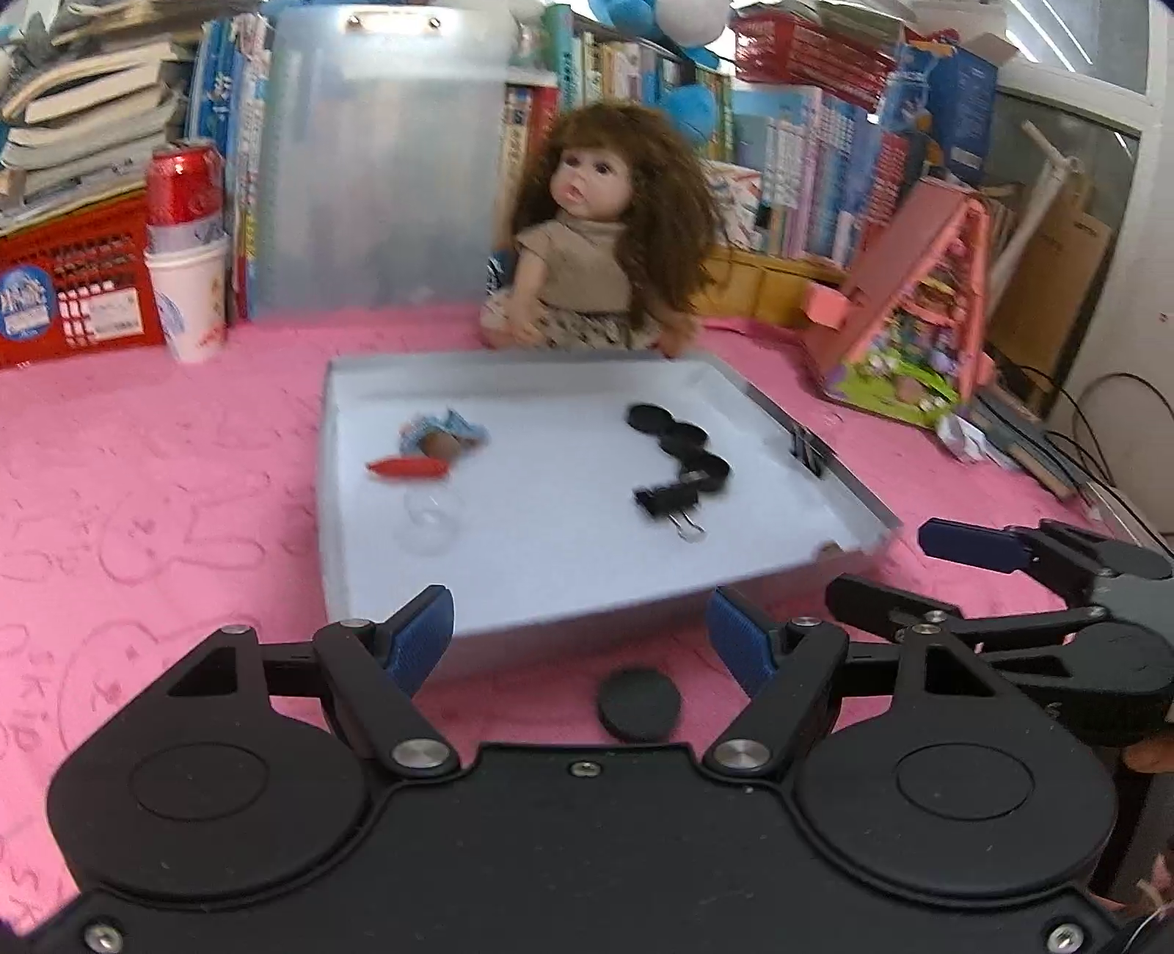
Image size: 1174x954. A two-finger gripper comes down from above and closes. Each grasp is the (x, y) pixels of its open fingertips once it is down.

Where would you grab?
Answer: [[652, 466], [748, 478]]

